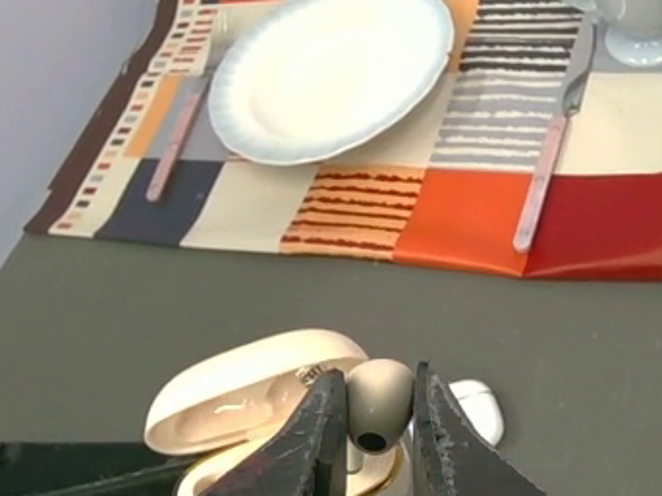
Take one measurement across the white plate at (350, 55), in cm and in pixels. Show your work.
Physical size: about 20.8 cm
Edge pixels: (219, 138), (440, 0)
Size in the image = sqrt((440 - 219)^2 + (138 - 0)^2) = 261 px
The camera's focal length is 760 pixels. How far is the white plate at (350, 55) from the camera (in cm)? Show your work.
Depth = focal length * physical size / size in the image = 760 * 20.8 / 261 = 60.6 cm
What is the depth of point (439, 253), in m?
0.52
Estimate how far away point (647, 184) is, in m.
0.49
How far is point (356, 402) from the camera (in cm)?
15.2
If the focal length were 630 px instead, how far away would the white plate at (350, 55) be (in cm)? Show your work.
Depth = focal length * physical size / size in the image = 630 * 20.8 / 261 = 50.2 cm
